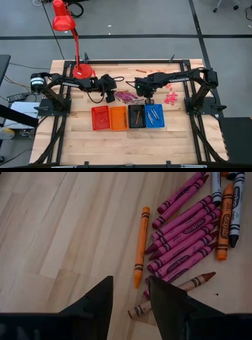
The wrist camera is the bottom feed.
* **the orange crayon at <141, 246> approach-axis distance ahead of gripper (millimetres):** 59
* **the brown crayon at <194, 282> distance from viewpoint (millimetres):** 142
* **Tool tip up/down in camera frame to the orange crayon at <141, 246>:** up
